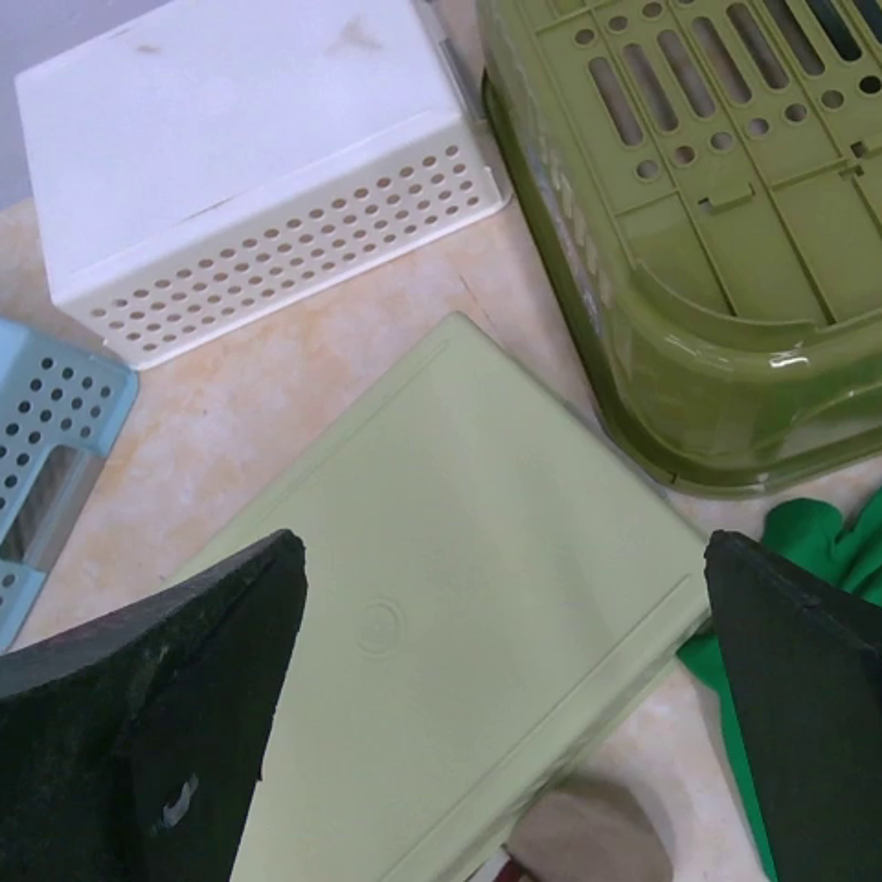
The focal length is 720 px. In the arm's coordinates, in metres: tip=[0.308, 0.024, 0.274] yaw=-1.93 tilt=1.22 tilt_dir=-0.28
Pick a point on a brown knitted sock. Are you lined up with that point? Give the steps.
Brown knitted sock: pixel (587, 831)
Going straight down, the gripper lands at: (593, 624)
Gap right in the image ≈ -0.015 m
Gap up in the image ≈ -0.093 m
Image right, in the arm's axes = (cos(yaw), sin(yaw)) = (cos(-1.93), sin(-1.93)) = (-0.352, -0.936)
Image up, in the arm's axes = (-sin(yaw), cos(yaw)) = (0.936, -0.352)
Move = gap right × image right + gap up × image up = -0.015 × (-0.352, -0.936) + (-0.093) × (0.936, -0.352) = (-0.082, 0.047) m
New position = tip + move = (0.308, 0.024) + (-0.082, 0.047) = (0.226, 0.071) m
Length of the move = √((-0.082)² + 0.047²) = 0.095 m
Lined up (within 0.02 m)? 0.095 ≥ 0.02, so no
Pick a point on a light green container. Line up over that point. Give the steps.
Light green container: pixel (818, 219)
Going straight down, the gripper lands at: (593, 624)
Gap right in the image ≈ 0.097 m
Gap up in the image ≈ 0.142 m
Image right, in the arm's axes = (cos(yaw), sin(yaw)) = (cos(-1.93), sin(-1.93)) = (-0.352, -0.936)
Image up, in the arm's axes = (-sin(yaw), cos(yaw)) = (0.936, -0.352)
Move = gap right × image right + gap up × image up = 0.097 × (-0.352, -0.936) + 0.142 × (0.936, -0.352) = (0.099, -0.141) m
New position = tip + move = (0.308, 0.024) + (0.099, -0.141) = (0.407, -0.117) m
Length of the move = √(0.099² + (-0.141)²) = 0.172 m
Lined up before the move (within 0.02 m)? 0.172 ≥ 0.02, so no
